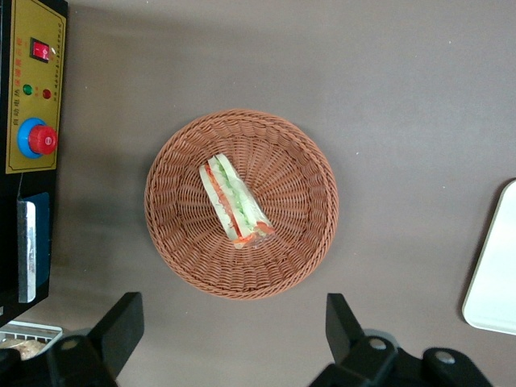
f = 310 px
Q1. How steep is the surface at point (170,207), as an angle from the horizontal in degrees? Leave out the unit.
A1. 55

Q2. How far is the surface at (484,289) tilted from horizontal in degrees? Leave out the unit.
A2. 1

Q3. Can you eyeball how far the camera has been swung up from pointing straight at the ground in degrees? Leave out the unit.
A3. 11

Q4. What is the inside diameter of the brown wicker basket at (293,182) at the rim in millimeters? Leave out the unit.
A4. 275

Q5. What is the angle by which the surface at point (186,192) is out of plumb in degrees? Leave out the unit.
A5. 86

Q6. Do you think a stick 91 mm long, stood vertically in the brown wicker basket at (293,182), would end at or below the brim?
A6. no

